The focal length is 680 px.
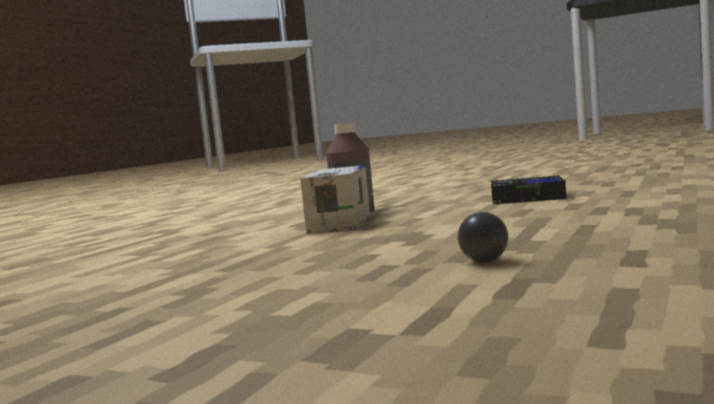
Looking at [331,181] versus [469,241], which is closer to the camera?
[469,241]

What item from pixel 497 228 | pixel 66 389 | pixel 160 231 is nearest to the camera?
pixel 66 389

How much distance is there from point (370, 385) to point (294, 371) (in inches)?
1.96

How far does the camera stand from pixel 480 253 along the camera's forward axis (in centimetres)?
56.1

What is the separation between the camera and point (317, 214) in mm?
825

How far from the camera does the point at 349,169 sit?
34.75 inches

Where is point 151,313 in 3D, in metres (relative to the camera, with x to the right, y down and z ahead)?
(-0.156, 0.084, 0.516)

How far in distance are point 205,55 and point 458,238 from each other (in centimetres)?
209.2

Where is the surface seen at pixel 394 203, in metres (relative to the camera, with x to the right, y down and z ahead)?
(0.058, 0.002, 1.052)

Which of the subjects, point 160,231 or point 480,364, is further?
point 160,231

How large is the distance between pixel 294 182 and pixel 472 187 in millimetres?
621

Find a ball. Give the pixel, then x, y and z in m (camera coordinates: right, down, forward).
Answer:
[482, 236], at (0.103, 0.028, 0.556)

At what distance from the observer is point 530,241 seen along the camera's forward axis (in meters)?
0.646

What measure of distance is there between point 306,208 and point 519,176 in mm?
580

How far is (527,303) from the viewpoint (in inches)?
17.51

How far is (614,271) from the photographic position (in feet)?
1.656

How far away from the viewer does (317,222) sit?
2.710 ft

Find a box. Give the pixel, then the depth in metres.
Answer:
[335, 199], 0.819 metres

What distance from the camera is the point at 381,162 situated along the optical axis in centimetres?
211.0
